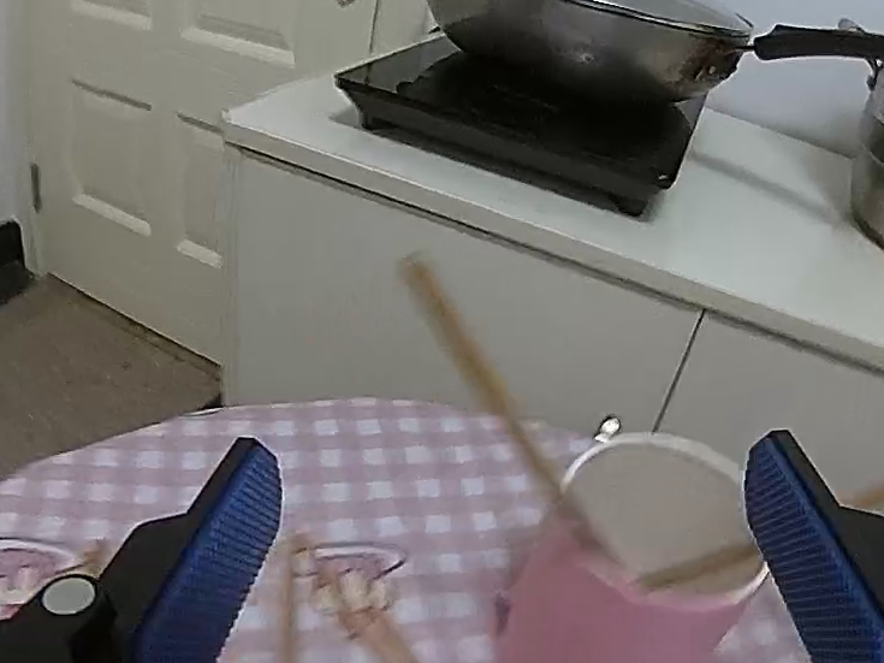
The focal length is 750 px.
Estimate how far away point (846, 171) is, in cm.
83.8
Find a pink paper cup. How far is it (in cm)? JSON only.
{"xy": [617, 616], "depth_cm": 21.7}
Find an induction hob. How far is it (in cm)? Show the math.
Pixel: (521, 111)
Edge pixels: (335, 77), (682, 162)
Size in the image = sqrt((682 - 335)^2 + (162 - 77)^2) = 357 px
True size: about 28.5 cm
Depth = focal length * true size / size in the image = 750 * 28.5 / 357 = 59.9 cm
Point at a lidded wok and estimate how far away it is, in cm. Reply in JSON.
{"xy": [581, 15], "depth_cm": 56.5}
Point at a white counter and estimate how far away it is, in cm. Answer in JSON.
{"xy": [749, 255], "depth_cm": 55.2}
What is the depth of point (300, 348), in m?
0.633
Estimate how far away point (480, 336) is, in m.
0.568
